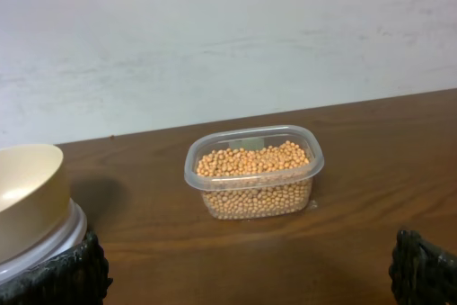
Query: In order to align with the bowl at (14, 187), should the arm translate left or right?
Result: Left.
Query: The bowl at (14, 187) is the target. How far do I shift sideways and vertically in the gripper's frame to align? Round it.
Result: Left: 30 centimeters, then down: 12 centimeters.
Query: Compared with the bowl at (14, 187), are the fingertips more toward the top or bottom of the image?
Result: Bottom.
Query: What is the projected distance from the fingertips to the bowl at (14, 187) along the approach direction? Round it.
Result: ~25 centimeters.
